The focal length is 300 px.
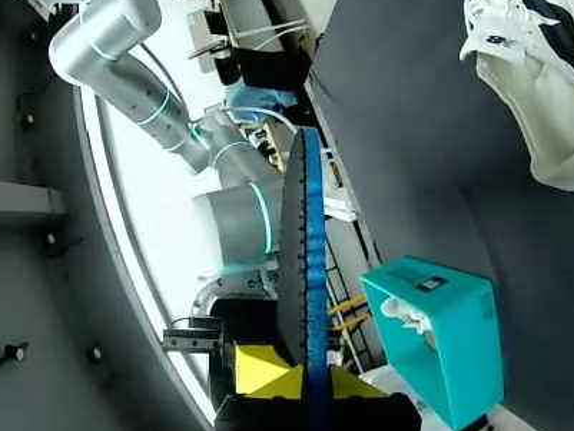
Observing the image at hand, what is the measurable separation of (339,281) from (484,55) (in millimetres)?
3278

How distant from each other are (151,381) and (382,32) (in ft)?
11.830

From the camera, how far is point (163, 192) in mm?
3203

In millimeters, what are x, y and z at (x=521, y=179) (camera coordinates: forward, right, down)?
(304, 300, -57)

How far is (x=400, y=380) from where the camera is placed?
2.557 meters

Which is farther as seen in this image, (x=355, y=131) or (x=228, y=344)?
(x=355, y=131)

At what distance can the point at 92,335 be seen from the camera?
2635 mm

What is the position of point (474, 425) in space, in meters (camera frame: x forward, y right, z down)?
(1.720, 1.560, 1.750)

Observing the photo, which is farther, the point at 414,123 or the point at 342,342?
the point at 342,342

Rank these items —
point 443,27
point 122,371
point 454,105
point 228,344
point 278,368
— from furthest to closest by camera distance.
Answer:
point 122,371 > point 454,105 > point 443,27 > point 228,344 > point 278,368

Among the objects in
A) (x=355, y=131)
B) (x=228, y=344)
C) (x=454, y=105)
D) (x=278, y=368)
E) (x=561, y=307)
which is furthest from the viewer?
(x=355, y=131)

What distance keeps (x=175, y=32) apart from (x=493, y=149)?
13.276ft

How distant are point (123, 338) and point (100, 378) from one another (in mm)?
538

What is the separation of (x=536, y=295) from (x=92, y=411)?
10.839 feet

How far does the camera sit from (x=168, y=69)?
317.5 cm

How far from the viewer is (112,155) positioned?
313.5cm

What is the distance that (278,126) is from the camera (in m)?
3.016

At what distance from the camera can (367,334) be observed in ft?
10.680

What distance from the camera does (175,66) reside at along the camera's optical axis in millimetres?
3188

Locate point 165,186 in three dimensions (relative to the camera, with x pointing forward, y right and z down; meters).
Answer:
(3.204, -1.367, -0.344)

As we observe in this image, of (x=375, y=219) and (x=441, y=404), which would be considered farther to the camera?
(x=375, y=219)

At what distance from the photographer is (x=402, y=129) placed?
0.564 m

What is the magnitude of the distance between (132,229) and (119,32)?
3.242 metres
